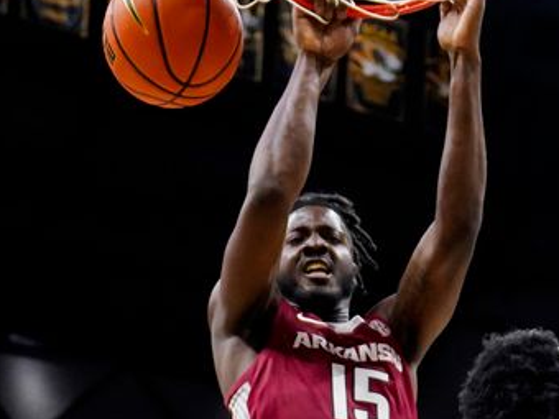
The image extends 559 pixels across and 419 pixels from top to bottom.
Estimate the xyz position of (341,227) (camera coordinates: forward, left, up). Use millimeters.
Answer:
(3900, -140, -41)

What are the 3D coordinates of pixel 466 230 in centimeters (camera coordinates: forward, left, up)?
(381, -42, -5)

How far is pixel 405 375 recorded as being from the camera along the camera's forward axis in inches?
147

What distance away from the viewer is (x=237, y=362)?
3606mm

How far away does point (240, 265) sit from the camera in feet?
11.7

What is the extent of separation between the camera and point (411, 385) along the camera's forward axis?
12.2ft

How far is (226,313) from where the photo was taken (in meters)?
3.61

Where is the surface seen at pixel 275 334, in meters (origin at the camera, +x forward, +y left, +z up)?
(3.63, 0.01, -0.26)

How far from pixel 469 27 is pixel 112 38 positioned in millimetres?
892

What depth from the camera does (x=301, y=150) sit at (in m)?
3.63

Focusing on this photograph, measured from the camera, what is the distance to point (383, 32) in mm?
13804

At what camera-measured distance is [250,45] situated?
1300 centimetres

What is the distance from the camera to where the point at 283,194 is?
11.6ft
